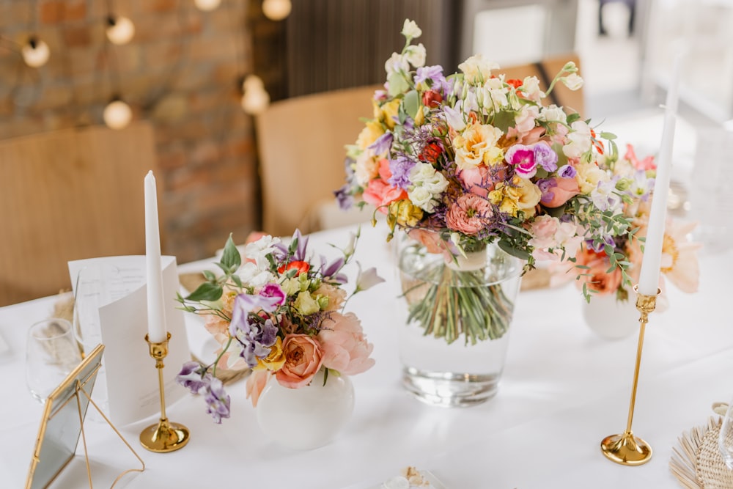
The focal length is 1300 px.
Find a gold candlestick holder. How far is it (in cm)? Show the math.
Location: (627, 439)
Endpoints: (624, 464), (646, 295)
Apparent span = √((646 − 624)² + (464 − 295)²) = 170 px
True span ≈ 18.9 cm
Distance = focal length × true span / apparent span = 1300 × 18.9 / 170 = 144.5 cm
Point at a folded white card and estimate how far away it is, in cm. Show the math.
Location: (132, 332)
Endpoints: (116, 257), (149, 414)
Apparent span = √((149 − 116)² + (414 − 257)²) = 160 px
True span ≈ 17.9 cm
Distance = focal length × true span / apparent span = 1300 × 17.9 / 160 = 145.4 cm
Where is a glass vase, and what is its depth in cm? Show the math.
Location: (455, 322)
Endpoints: (449, 406), (461, 256)
Apparent span = √((461 − 449)² + (406 − 256)²) = 150 px
True span ≈ 17.3 cm
Distance = focal length × true span / apparent span = 1300 × 17.3 / 150 = 149.9 cm
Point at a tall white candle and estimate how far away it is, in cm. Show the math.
Location: (660, 190)
Endpoints: (646, 294), (679, 52)
Apparent span = √((679 − 646)² + (294 − 52)²) = 244 px
True span ≈ 25.6 cm
Distance = focal length × true span / apparent span = 1300 × 25.6 / 244 = 136.4 cm
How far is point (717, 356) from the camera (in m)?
1.629
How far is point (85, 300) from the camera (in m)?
1.481
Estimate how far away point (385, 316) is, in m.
1.718
